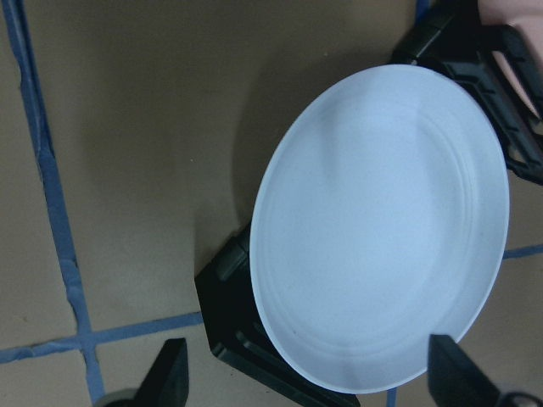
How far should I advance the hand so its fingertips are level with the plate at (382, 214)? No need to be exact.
127 mm from the fingertips.

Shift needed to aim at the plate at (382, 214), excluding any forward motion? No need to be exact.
You'd go 64 mm right and 37 mm up.

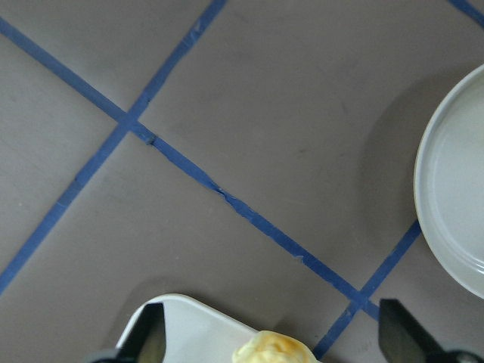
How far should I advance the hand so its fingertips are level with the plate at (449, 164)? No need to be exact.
113 mm from the fingertips.

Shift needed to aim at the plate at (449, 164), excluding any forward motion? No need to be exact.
You'd go 144 mm right and 58 mm up.

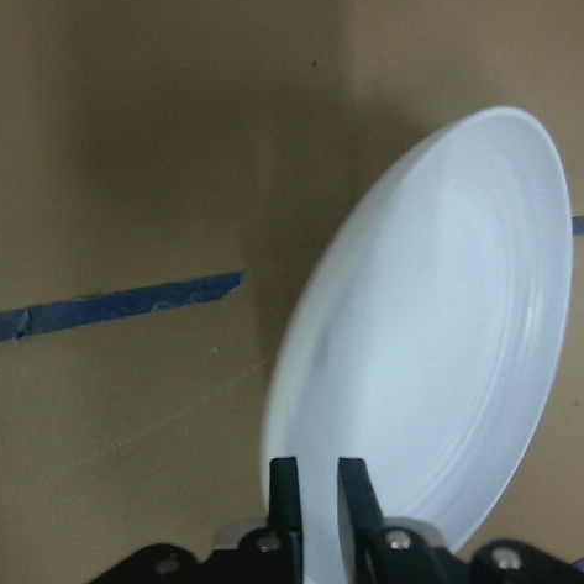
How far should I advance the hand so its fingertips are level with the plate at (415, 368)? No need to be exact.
103 mm from the fingertips.

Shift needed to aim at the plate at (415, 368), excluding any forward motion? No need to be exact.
You'd go 52 mm right and 10 mm up.

